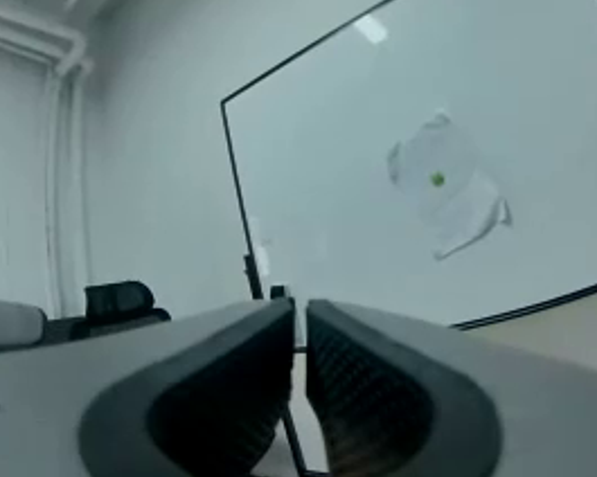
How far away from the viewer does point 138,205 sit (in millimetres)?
2053

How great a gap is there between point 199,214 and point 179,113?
62.1 cm

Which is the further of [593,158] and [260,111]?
[260,111]

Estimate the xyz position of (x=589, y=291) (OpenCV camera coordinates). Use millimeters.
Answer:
(621, 155, 636)

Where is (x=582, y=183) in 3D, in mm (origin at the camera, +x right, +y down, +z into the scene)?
(616, -80, 615)

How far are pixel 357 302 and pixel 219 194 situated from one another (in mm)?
972

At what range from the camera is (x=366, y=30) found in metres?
0.839

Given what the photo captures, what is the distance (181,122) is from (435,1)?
4.955 ft

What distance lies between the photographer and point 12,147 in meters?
1.784

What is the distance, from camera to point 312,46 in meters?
0.940

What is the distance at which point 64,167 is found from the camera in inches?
80.28

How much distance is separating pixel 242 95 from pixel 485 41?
80.3cm

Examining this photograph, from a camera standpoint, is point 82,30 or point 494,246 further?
point 82,30

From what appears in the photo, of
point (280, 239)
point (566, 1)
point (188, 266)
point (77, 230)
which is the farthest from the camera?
point (77, 230)

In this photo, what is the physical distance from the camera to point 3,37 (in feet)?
5.347

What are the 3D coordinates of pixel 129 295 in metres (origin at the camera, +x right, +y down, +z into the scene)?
(-0.787, 0.300, 1.574)

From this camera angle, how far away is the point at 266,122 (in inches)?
41.66

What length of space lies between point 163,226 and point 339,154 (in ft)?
4.395

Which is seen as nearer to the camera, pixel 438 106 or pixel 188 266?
pixel 438 106

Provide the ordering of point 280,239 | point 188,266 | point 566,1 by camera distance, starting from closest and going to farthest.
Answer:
point 566,1
point 280,239
point 188,266

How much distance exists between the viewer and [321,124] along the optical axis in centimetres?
94.8

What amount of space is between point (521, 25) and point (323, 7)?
0.938m

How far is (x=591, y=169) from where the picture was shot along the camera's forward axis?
1.970 ft
